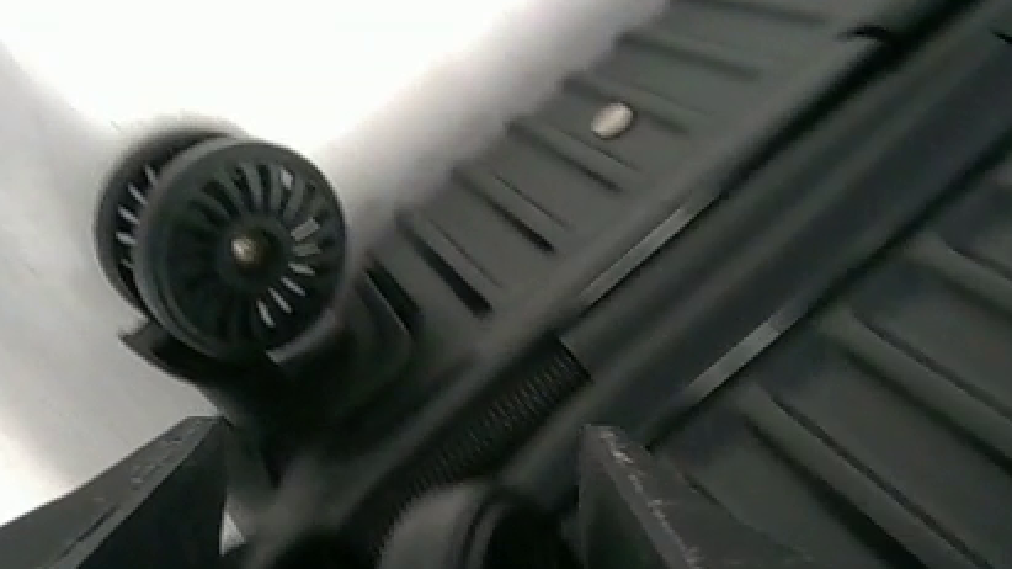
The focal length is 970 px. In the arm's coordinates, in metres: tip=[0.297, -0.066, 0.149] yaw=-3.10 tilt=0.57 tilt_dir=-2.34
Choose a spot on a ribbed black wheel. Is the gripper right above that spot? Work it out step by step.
Ribbed black wheel: pixel (237, 259)
Where the gripper would land: (245, 237)
Offset right in the image: about -0.002 m
Offset up in the image: about -0.005 m
Image right, in the arm's axes = (cos(yaw), sin(yaw)) = (cos(-3.10), sin(-3.10)) = (-0.999, -0.042)
Image up, in the arm's axes = (-sin(yaw), cos(yaw)) = (0.042, -0.999)
Move = offset right * image right + offset up * image up = -0.002 * (-0.999, -0.042) + (-0.005) * (0.042, -0.999) = (0.002, 0.005) m
Goal = tip + move = (0.297, -0.066) + (0.002, 0.005) = (0.299, -0.061) m
Length of the move = sqrt(0.002^2 + 0.005^2) = 0.005 m
Lined up (within 0.02 m)? 0.005 < 0.02, so yes
